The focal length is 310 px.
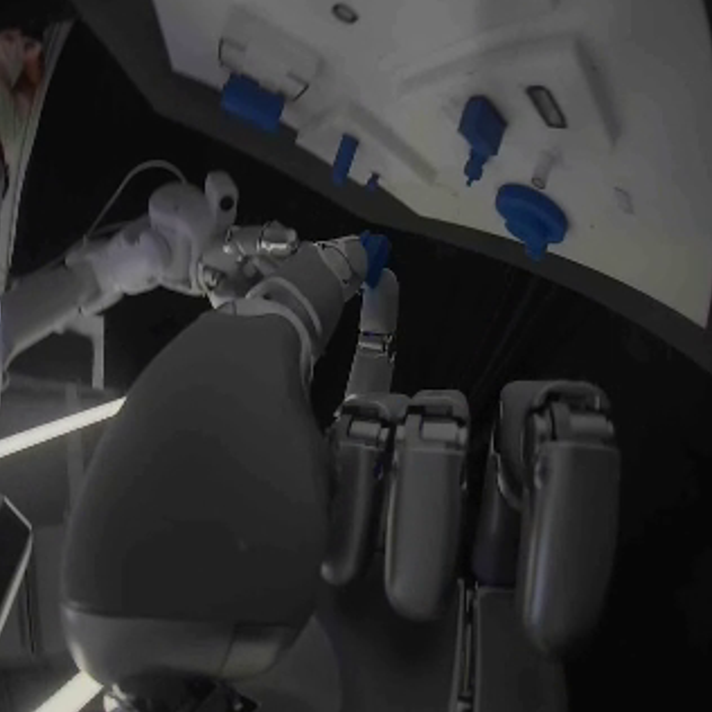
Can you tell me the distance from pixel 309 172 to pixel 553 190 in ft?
1.596

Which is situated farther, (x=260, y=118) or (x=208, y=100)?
(x=208, y=100)

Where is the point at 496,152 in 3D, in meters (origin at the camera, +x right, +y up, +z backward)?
(0.078, 0.086, -0.142)

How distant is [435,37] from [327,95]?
14.4 centimetres

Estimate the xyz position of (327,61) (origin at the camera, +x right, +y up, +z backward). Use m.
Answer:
(-0.013, 0.161, -0.172)

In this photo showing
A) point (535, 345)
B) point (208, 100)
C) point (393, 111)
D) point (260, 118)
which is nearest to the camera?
point (393, 111)

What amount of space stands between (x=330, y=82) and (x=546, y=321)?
775 mm

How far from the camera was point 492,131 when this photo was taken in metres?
0.137

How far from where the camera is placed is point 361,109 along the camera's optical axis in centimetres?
22.0

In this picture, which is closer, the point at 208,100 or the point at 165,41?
the point at 165,41

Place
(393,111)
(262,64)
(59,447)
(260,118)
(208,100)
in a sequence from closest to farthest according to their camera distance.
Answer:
(262,64), (393,111), (260,118), (208,100), (59,447)

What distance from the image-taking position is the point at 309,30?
0.143 m

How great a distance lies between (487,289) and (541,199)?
0.808m

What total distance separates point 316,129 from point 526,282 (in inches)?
30.54

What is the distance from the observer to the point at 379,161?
0.281 metres

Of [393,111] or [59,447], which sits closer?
[393,111]

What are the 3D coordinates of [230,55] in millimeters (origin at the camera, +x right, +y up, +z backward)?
(-77, 166, -157)

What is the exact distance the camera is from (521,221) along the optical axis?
0.697ft

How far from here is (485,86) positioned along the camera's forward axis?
0.392ft

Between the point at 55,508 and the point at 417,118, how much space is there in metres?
3.021

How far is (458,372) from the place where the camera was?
103.5cm

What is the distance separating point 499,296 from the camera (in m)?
0.947

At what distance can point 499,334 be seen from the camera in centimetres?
94.5
